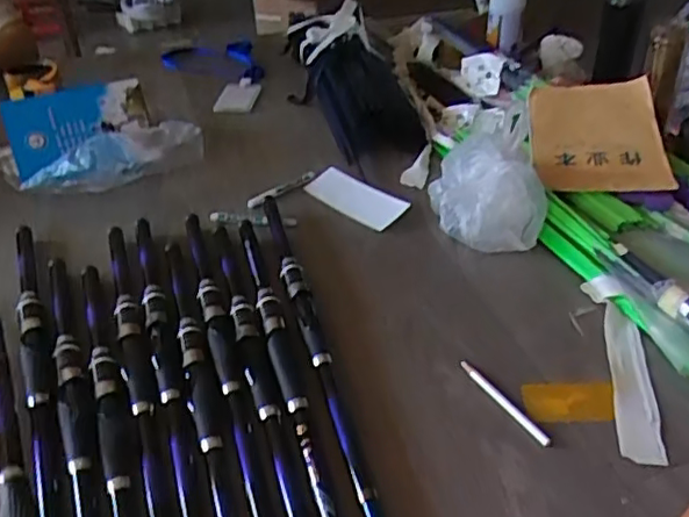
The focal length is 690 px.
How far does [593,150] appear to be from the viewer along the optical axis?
39.49 inches

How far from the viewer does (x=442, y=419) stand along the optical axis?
66.9cm

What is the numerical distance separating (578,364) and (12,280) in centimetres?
68.6

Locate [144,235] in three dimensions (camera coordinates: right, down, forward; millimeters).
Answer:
(-263, -31, 917)

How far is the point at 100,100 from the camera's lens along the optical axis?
1128 mm

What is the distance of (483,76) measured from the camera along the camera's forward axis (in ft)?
4.07

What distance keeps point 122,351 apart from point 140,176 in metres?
0.42

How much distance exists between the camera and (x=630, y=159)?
975 millimetres

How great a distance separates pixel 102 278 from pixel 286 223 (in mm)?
247

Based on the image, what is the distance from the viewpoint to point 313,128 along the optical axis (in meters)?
1.23

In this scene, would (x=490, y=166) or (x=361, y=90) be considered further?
(x=361, y=90)

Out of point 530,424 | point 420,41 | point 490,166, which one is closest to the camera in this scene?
point 530,424

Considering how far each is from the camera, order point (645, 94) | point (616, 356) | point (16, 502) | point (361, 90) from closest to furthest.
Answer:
point (16, 502) → point (616, 356) → point (645, 94) → point (361, 90)

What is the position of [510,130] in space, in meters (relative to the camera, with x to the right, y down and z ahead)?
(0.231, -0.178, 0.945)

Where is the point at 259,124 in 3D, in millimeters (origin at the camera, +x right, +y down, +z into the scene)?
(-155, -244, 1264)

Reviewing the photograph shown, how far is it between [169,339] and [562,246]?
49.6 centimetres

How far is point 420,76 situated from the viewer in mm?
1388

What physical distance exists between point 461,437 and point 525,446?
2.36 inches

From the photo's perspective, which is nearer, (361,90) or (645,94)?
(645,94)

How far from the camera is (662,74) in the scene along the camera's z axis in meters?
1.08

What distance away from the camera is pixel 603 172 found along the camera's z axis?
967 mm

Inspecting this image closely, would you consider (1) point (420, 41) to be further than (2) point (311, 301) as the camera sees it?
Yes

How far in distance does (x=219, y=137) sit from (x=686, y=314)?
2.553 feet
